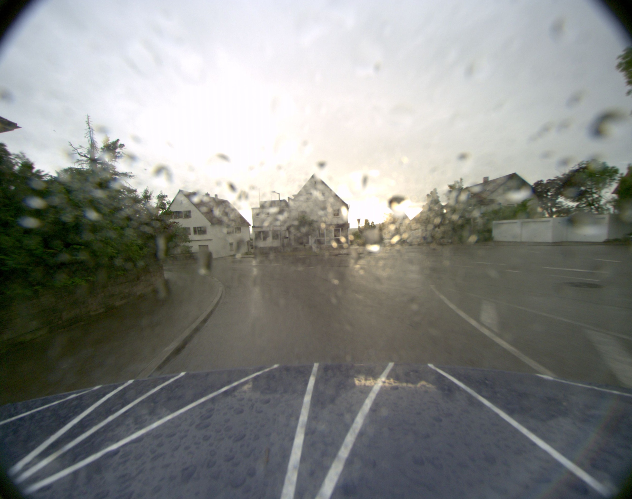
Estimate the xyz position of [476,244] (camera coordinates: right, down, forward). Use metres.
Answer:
(19.94, -1.01, 27.75)

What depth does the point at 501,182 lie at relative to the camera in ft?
115

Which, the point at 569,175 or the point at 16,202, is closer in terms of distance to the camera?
the point at 16,202

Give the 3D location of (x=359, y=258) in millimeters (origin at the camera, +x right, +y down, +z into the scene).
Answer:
(3612, 522, 18944)

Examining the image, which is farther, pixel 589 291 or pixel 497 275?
pixel 497 275

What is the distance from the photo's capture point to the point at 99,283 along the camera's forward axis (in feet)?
19.9

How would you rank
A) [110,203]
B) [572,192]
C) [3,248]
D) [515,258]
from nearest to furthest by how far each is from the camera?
[3,248]
[110,203]
[515,258]
[572,192]

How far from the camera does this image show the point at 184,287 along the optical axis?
36.0ft

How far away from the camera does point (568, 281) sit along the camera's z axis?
664 centimetres

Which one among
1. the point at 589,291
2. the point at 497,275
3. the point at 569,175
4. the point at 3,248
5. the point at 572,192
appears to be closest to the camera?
the point at 3,248

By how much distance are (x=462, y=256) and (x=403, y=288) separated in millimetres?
10431

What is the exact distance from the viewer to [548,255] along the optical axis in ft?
44.9

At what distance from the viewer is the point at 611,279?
6.56 meters

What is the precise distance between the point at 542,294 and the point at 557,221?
26287 millimetres

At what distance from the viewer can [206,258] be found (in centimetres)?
3588

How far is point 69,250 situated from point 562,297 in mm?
12021

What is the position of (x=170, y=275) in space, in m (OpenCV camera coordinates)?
(-11.92, 1.92, 18.01)

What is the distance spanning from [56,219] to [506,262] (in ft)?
56.1

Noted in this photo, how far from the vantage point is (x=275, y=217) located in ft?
111

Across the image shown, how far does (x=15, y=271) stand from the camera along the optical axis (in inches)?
163

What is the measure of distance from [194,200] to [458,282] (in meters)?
40.3

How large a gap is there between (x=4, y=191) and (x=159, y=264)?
25.7ft
